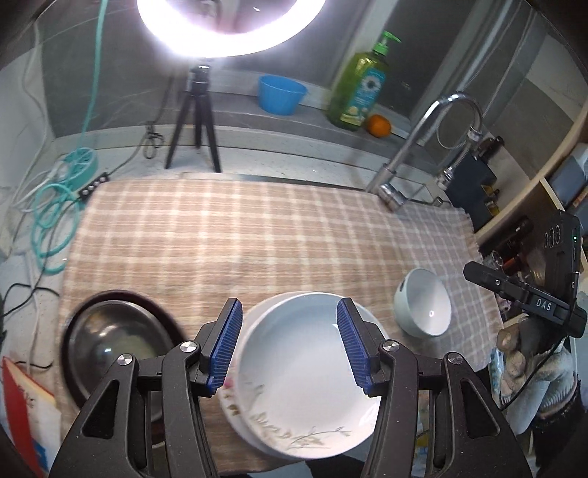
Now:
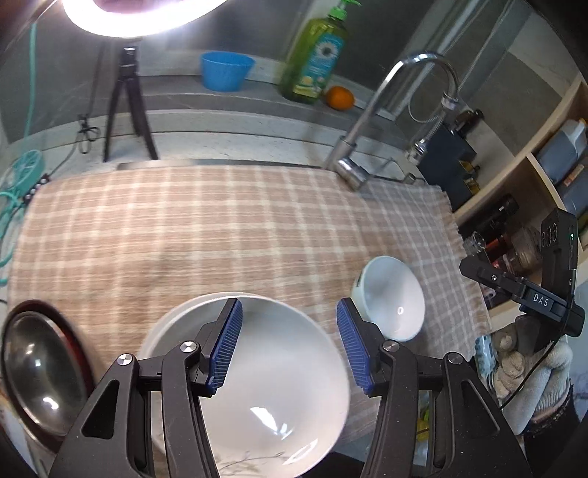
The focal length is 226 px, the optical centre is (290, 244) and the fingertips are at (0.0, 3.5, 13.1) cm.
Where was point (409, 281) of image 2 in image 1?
[440, 290]
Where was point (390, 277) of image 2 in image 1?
[425, 286]
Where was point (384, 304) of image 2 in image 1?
[417, 307]
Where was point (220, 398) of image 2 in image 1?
[281, 384]
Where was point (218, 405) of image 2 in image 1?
[281, 388]
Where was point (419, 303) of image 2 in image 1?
[447, 309]
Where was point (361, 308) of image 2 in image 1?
[404, 310]
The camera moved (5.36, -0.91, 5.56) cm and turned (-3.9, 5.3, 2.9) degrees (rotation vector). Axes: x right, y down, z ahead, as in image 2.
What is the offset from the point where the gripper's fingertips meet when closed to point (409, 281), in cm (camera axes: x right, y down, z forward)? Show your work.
Same point in image 1: (440, 290)
Lens distortion: too large to triangulate
Depth by eye ≈ 27.2 cm
Right of the camera ≈ 16.1 cm
Down from the camera ≈ 5.0 cm
Offset = (right, down, depth) − fingertips = (16.1, 5.0, 27.2) − (0.0, 3.5, 13.1) = (16.1, 1.5, 14.1) cm
Would closing now pinch that exact spot? no
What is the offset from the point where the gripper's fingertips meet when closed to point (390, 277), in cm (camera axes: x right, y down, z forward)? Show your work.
Same point in image 1: (425, 286)
Lens distortion: too large to triangulate
Depth by eye ≈ 27.9 cm
Right of the camera ≈ 13.4 cm
Down from the camera ≈ 4.4 cm
Offset = (right, down, depth) − fingertips = (13.4, 4.4, 27.9) − (0.0, 3.5, 13.1) = (13.4, 0.9, 14.8) cm
Would closing now pinch that exact spot? no
